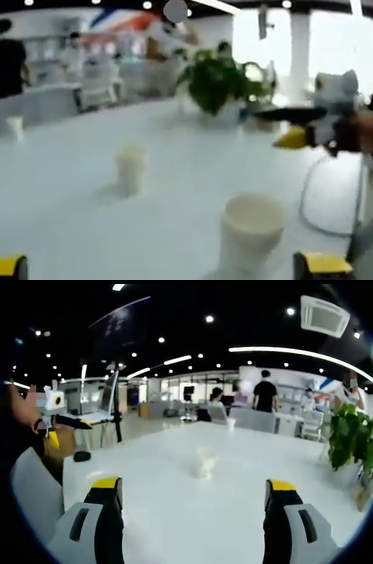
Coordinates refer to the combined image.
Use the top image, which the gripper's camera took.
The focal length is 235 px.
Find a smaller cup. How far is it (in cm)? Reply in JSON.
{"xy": [129, 168], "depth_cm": 49.0}
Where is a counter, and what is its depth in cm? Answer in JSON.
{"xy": [65, 251], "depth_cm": 34.3}
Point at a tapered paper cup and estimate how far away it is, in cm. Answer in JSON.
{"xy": [251, 230], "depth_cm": 22.7}
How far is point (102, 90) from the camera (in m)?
1.348
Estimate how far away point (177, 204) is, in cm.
46.5
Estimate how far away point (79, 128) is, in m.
1.036
